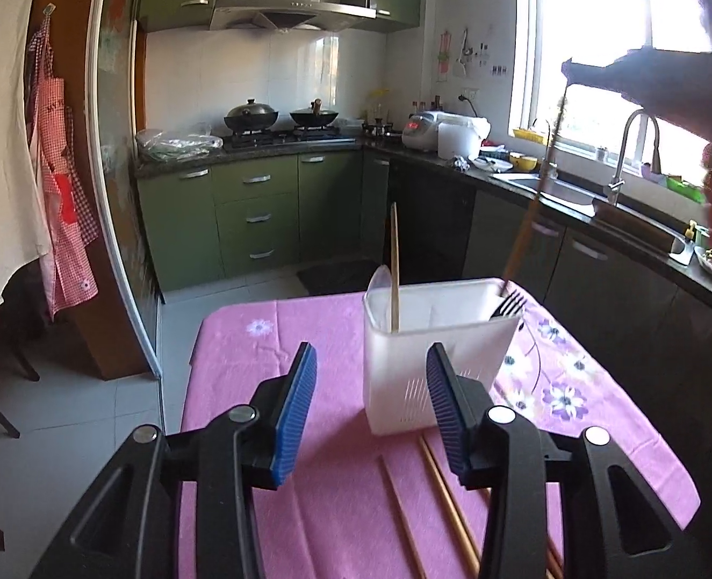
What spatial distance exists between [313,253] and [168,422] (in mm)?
1298

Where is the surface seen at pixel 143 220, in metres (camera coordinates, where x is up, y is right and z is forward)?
(0.340, -1.102, 1.428)

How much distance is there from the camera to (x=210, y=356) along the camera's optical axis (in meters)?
0.435

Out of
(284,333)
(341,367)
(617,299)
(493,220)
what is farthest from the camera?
(493,220)

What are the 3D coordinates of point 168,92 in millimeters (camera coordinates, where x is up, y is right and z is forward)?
(1188, -1178, 1534)

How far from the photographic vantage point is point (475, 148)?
4.383ft

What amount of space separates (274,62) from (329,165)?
874 millimetres

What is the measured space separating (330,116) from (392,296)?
1836 mm

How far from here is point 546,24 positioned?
1.113 meters

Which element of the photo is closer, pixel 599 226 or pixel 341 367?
pixel 341 367

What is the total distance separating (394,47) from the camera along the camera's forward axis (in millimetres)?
1935

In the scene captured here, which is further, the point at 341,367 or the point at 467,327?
the point at 341,367

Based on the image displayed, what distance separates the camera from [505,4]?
3.770 ft

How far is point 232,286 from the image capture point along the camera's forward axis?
1.870 metres

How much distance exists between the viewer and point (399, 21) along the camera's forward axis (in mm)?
1590

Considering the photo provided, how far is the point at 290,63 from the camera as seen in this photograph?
1.803m

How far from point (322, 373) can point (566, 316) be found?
87.0 cm
